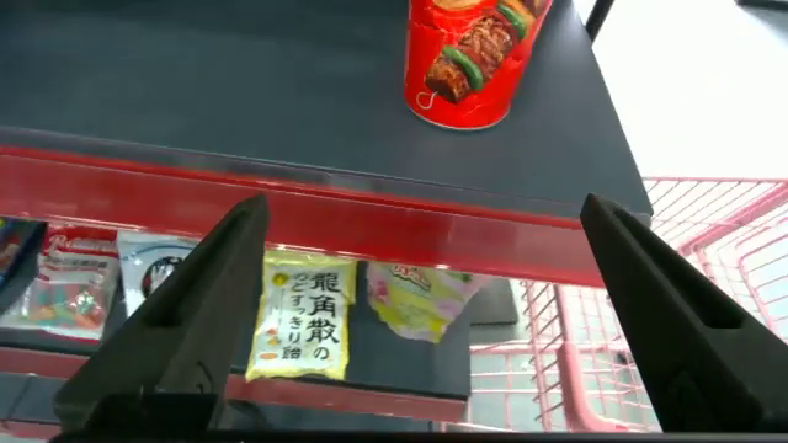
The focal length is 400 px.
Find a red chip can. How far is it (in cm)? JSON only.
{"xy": [472, 36], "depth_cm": 19.8}
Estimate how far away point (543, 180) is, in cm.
22.0
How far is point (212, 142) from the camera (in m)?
0.22
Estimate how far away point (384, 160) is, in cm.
21.9
